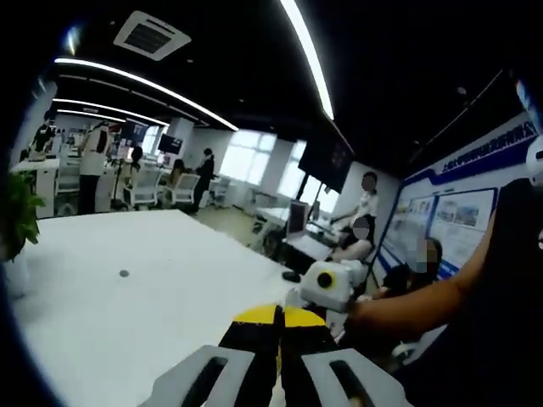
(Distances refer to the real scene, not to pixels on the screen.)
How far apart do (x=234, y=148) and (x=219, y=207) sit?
1.993 m

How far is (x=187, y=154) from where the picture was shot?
5.578 meters

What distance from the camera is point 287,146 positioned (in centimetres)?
478.8

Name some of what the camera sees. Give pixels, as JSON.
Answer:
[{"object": "plant", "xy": [18, 222]}]

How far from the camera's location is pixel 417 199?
2.441 meters

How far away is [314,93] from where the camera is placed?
2525 millimetres

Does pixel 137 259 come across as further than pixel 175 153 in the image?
No

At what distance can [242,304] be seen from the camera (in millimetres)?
544

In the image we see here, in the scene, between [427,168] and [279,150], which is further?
[279,150]

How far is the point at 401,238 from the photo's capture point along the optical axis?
8.370ft

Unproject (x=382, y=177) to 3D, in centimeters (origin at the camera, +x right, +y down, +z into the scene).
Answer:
(263.4, -111.9, 402.2)

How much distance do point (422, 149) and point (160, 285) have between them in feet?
12.819

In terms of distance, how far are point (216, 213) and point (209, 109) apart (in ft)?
8.841

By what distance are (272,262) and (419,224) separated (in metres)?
2.374

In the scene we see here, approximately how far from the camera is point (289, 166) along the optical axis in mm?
4770

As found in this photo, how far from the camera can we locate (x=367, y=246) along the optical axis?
1.627 m

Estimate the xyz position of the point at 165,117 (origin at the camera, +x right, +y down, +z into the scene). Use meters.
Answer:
(-4.084, -3.659, 4.572)

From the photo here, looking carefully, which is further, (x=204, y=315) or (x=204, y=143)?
(x=204, y=143)
